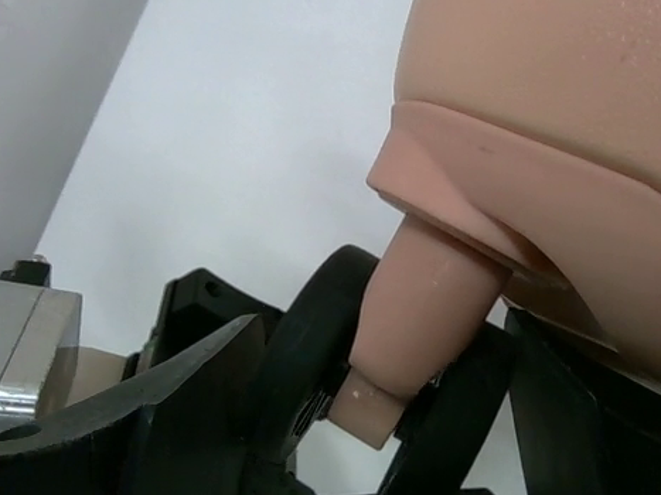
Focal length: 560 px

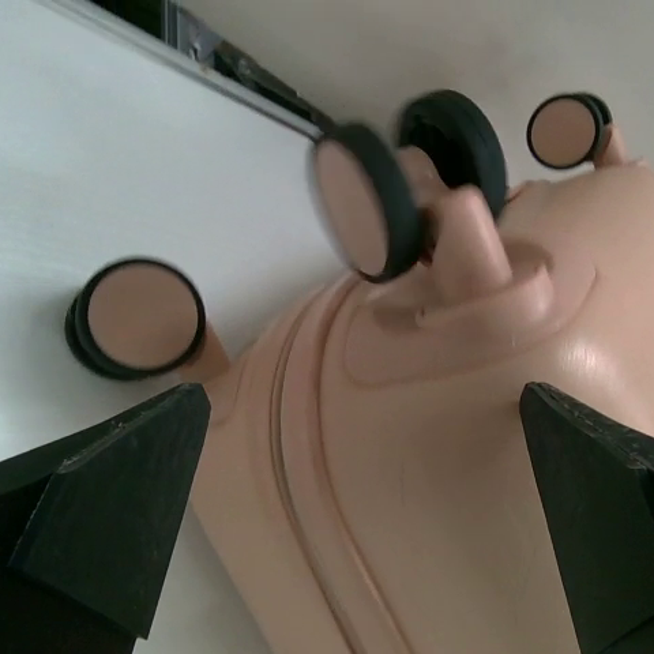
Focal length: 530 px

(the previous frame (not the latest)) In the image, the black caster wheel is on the right.
